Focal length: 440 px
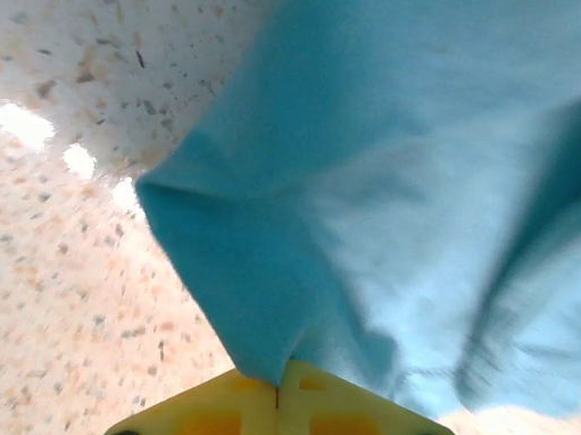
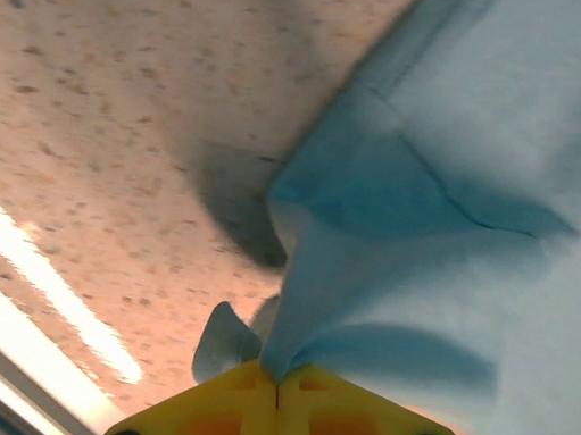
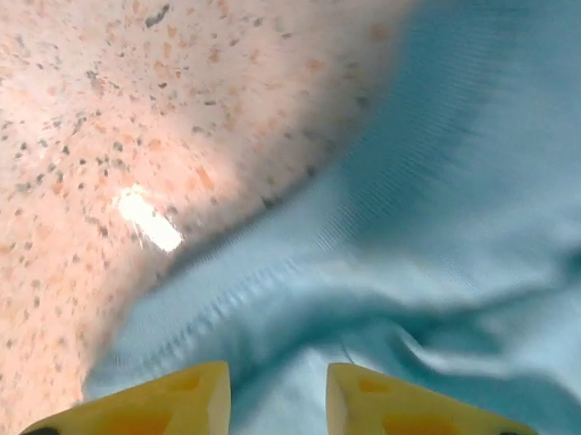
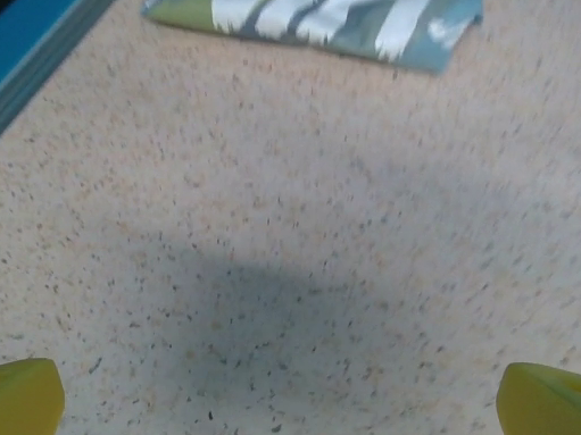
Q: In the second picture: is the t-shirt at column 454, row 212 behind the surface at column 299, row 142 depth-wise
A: yes
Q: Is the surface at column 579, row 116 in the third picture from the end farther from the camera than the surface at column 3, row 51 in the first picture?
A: yes
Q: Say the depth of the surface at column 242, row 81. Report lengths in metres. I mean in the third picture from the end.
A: ~0.151 m
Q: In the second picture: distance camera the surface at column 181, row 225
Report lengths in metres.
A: ~0.162 m
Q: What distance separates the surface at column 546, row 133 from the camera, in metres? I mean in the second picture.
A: ~0.208 m
